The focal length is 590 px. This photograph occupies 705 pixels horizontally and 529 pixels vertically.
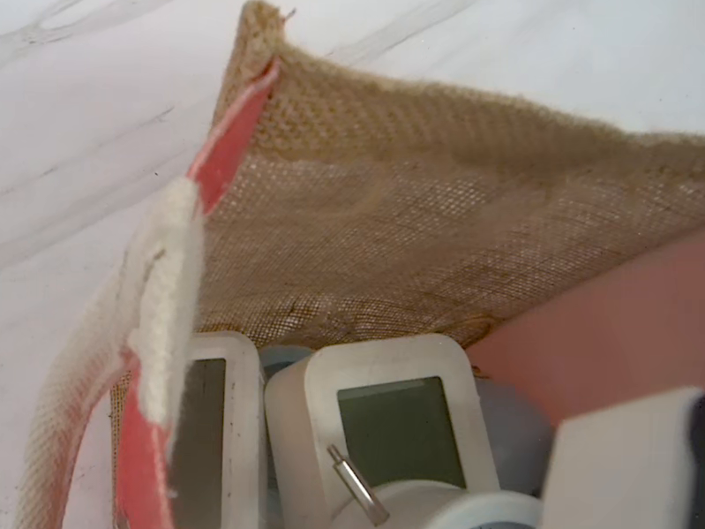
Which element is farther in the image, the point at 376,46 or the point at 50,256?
the point at 376,46

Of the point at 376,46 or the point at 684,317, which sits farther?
the point at 376,46

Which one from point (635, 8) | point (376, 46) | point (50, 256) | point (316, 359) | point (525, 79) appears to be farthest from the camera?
point (635, 8)

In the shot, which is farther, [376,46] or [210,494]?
[376,46]

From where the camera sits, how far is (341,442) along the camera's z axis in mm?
200

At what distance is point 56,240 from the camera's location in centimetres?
32.2

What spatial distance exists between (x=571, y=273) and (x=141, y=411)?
0.642ft

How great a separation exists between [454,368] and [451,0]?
41.4 cm

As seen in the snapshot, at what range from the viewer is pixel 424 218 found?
0.184 m

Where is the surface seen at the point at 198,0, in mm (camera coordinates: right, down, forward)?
(-119, -187, 450)

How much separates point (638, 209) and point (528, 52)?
15.72 inches

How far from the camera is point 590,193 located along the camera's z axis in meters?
0.191

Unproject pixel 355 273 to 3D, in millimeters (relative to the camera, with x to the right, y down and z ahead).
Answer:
(-1, 3, 212)

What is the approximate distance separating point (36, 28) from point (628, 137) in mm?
373

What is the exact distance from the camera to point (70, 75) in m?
0.375

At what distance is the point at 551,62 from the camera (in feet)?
1.885

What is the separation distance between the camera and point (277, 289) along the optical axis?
21.4 centimetres

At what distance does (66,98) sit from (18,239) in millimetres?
105

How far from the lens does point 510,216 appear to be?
0.649 ft

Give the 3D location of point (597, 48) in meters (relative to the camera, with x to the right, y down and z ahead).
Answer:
(0.199, -0.174, 0.609)

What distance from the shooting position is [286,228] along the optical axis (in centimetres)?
17.1

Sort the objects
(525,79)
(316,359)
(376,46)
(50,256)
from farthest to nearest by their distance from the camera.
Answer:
(525,79) > (376,46) > (50,256) > (316,359)

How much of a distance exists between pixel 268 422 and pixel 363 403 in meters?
0.037
